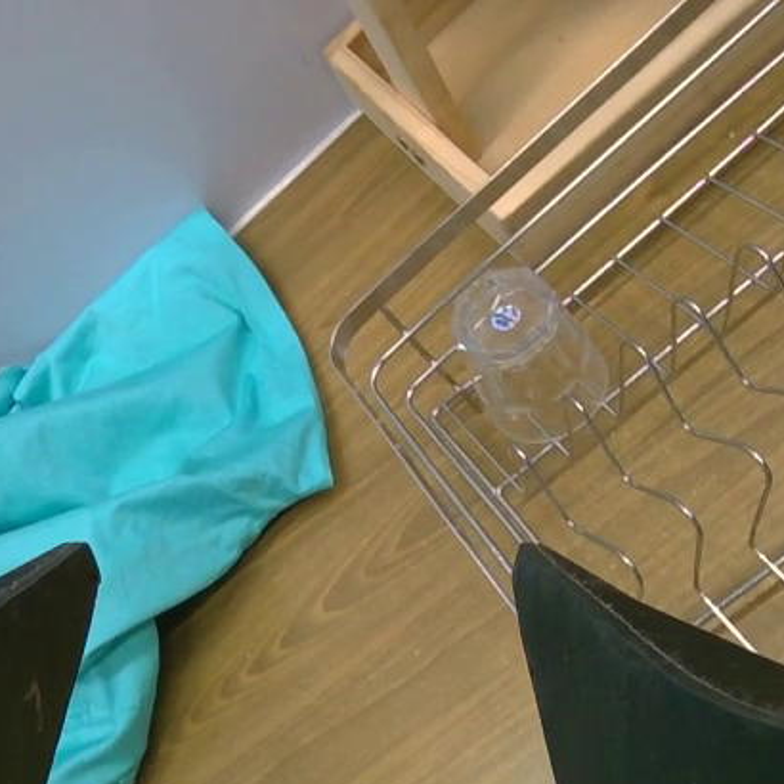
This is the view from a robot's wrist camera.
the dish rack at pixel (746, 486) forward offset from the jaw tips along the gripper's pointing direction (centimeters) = 14
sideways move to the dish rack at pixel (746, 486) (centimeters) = right 20
